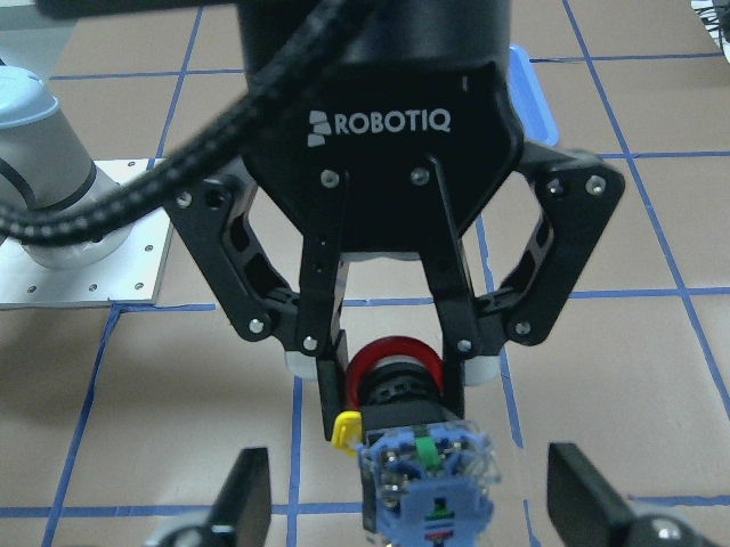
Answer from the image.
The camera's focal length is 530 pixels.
The range from the camera to the point at (584, 41) is 0.954 m.
By my estimate, the point at (380, 356) is 0.189 m from the camera.
The point at (680, 385) lies at roughly 0.594 m from the camera.
Measured from the camera, the point at (219, 531) is 0.110 m away.
The range from the camera to the point at (361, 156) is 0.148 m.
The point at (708, 149) lies at roughly 0.794 m from the camera.
